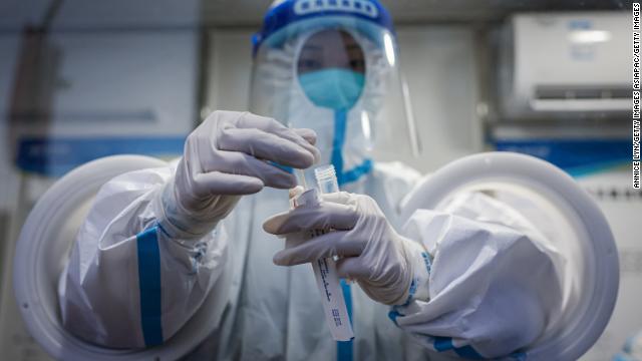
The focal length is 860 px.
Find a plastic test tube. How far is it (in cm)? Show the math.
Position in the image: (326, 264)
Edge pixels: (314, 169), (338, 340)
Size in the image = √((338 - 314)² + (340 - 169)²) = 173 px
Physical size ≈ 16.0 cm
Distance = focal length × physical size / size in the image = 860 × 16.0 / 173 = 79.5 cm
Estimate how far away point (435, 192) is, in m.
1.003
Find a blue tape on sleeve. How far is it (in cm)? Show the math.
Position in the image: (149, 286)
Edge pixels: (147, 230), (152, 345)
Size in the image = √((152 - 147)² + (345 - 230)²) = 115 px
Physical size ≈ 12.0 cm
Distance = focal length × physical size / size in the image = 860 × 12.0 / 115 = 89.7 cm
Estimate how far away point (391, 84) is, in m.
1.169
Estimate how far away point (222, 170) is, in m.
0.814
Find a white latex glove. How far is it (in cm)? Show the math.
Position in the image: (355, 246)
Edge pixels: (275, 216), (427, 278)
Size in the image = √((427 - 275)² + (278 - 216)²) = 164 px
Physical size ≈ 16.0 cm
Distance = focal length × physical size / size in the image = 860 × 16.0 / 164 = 83.9 cm
